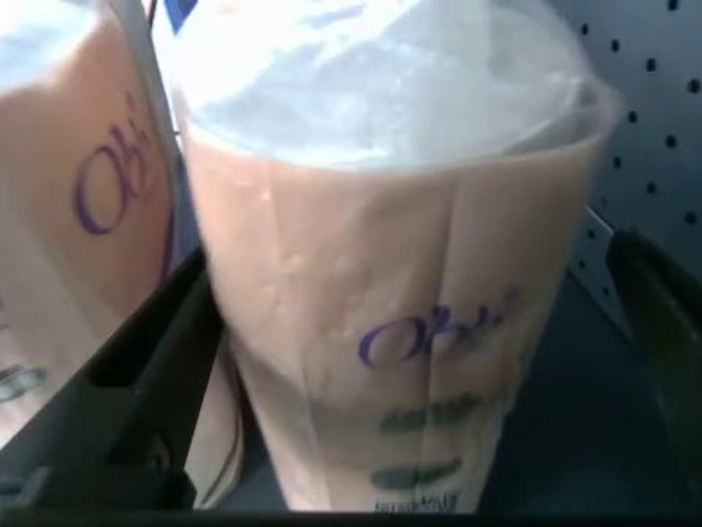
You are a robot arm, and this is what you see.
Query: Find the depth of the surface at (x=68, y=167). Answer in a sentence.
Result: The surface at (x=68, y=167) appears at a camera distance of 0.108 m.
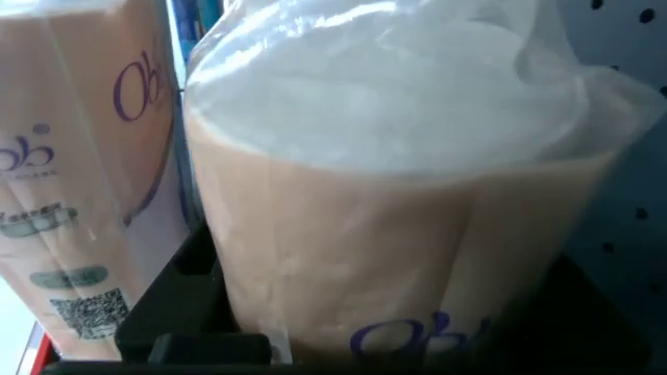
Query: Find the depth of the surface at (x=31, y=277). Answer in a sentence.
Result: The surface at (x=31, y=277) appears at a camera distance of 0.133 m.
